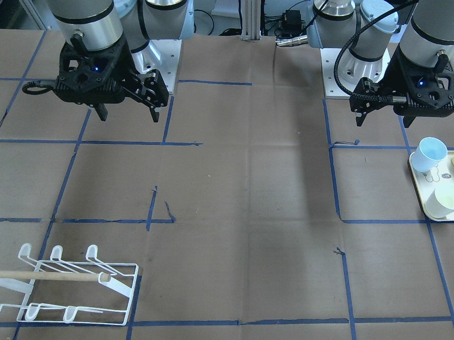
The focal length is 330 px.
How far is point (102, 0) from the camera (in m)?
0.403
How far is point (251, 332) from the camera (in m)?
0.727
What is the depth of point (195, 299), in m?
0.754
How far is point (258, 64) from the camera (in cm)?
114.2
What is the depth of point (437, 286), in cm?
79.6
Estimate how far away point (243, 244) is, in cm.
82.6
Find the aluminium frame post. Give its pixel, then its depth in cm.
(251, 9), 108.7 cm
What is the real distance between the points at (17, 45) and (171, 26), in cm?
63.7
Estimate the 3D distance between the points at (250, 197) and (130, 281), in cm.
35.1
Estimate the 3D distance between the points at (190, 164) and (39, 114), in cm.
49.6
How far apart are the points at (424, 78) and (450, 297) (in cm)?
57.4
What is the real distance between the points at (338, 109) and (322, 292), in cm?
56.2
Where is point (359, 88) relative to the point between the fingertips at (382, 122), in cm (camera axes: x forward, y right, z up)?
-7.5, -6.3, 4.6
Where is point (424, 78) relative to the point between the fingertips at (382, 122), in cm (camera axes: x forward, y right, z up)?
-16.4, 0.6, 3.7
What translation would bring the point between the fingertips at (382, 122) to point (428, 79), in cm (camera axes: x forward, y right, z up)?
-16.8, 0.9, 3.4
